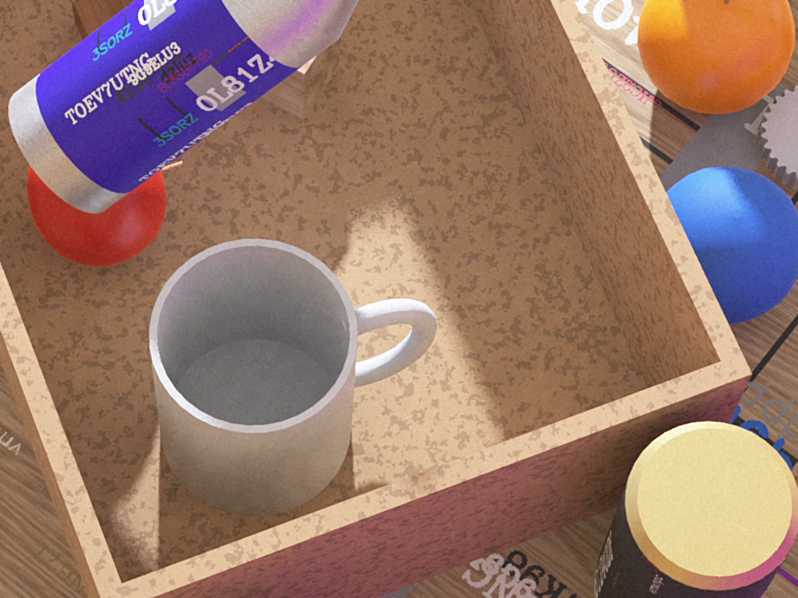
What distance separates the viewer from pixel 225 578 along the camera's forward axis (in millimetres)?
1024

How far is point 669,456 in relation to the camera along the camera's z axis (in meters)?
1.035

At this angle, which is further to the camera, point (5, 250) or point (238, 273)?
point (5, 250)

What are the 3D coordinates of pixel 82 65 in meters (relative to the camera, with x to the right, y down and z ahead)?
(-0.123, -0.091, 1.073)

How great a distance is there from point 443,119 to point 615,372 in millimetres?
139

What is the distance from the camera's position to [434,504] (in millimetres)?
1044

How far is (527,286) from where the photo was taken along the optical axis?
3.896ft

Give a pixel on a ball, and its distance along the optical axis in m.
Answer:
[739, 237], 1.132 m

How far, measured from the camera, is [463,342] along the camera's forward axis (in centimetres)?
117.7

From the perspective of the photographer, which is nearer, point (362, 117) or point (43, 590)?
point (43, 590)

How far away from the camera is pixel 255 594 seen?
41.71 inches

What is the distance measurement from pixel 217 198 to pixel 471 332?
0.410 feet

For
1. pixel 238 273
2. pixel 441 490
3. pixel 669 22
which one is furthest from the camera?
pixel 669 22

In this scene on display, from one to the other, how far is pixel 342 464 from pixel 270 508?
3.8 centimetres

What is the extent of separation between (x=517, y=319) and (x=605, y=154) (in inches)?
4.12

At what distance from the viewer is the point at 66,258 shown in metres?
1.184

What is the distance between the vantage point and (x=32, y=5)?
1.228 meters

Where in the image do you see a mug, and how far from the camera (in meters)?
(265, 368), 1.164 meters

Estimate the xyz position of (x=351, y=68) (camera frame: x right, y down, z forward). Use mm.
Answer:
(-21, -102, 1223)
